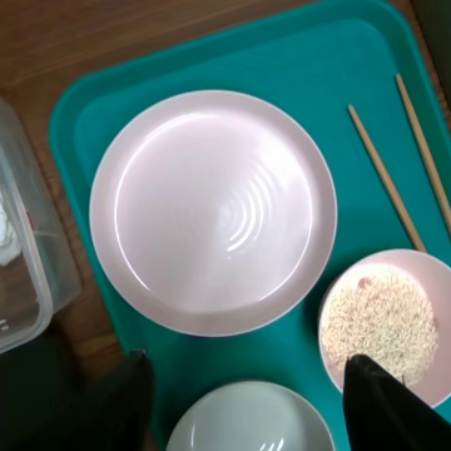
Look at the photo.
Is the white plate at (214,193) beyond where the jaws end up after a 10 centimetres advance along their pointing direction?
Answer:
yes
How should I move, left or right, to get my gripper in line with the white plate at (214,193)?
Answer:
left
